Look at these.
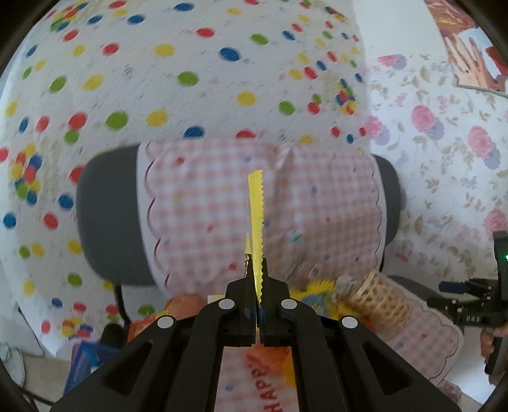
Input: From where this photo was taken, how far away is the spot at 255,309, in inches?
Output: 3.1 inches
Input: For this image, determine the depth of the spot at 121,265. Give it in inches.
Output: 11.8 inches
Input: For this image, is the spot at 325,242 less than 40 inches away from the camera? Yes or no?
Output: yes
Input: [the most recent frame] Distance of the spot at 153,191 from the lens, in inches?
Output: 12.2 inches
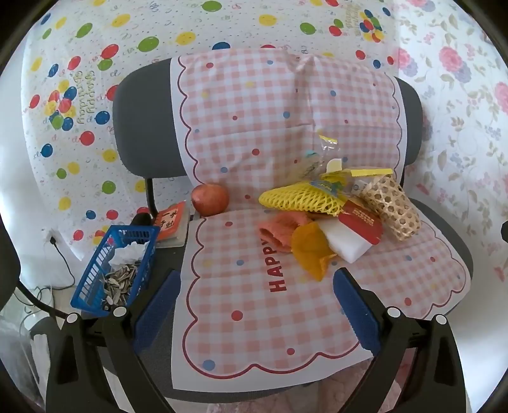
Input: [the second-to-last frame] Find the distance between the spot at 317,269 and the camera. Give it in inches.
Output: 17.0 inches
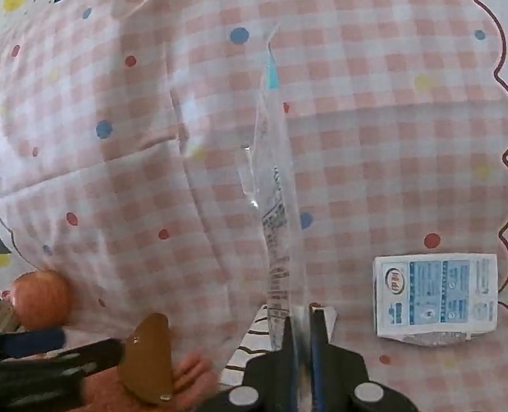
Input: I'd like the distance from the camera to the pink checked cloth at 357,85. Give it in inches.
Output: 9.9 inches
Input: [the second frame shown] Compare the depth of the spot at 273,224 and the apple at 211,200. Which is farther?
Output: the apple at 211,200
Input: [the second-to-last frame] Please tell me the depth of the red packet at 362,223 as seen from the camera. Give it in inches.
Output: 10.7 inches
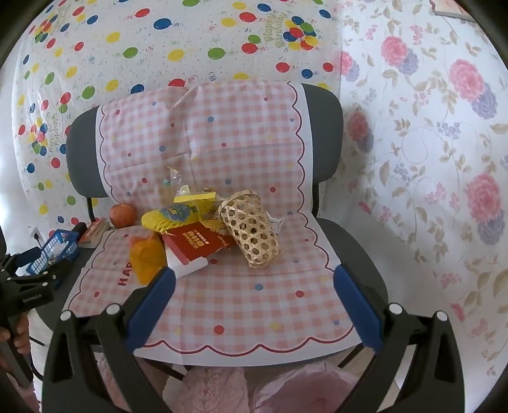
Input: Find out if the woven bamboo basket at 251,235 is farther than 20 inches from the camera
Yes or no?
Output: no
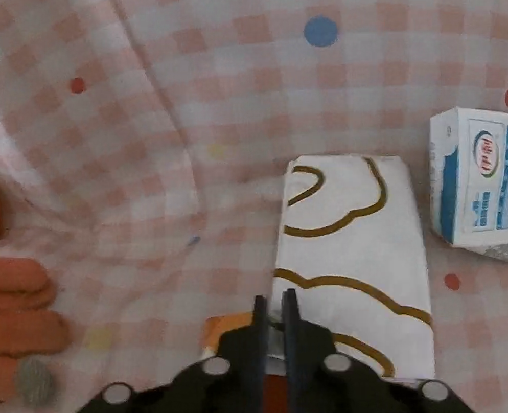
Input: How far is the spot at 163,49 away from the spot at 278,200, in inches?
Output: 4.2 inches
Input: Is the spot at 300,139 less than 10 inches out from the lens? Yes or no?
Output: yes
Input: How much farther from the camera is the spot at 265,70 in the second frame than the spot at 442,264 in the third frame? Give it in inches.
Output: 2.3 inches
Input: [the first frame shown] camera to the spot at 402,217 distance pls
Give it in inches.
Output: 24.7 inches
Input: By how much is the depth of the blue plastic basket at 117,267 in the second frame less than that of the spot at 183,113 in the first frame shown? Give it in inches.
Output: 4.5 inches
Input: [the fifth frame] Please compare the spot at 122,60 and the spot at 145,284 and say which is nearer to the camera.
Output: the spot at 122,60
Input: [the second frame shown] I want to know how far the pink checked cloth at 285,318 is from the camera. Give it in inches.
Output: 8.9 inches
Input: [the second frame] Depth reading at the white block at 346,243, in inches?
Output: 10.9 inches
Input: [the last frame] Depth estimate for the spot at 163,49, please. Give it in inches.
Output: 5.2 inches
